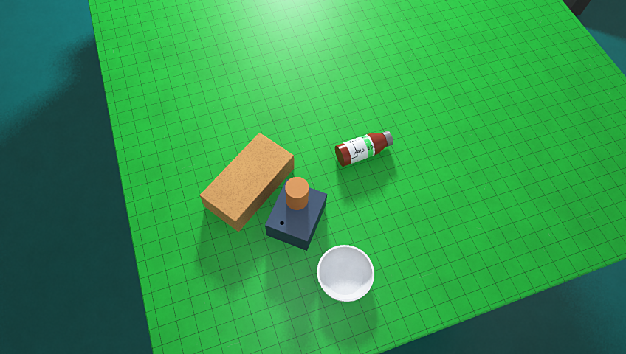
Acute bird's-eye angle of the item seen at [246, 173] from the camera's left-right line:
54 deg
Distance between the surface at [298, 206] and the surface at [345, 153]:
6 inches
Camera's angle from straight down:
27 deg
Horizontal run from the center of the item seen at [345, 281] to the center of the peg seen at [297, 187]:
6 inches
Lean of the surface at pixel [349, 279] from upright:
90 deg
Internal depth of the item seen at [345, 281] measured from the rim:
1 inch
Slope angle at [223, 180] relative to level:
0 deg
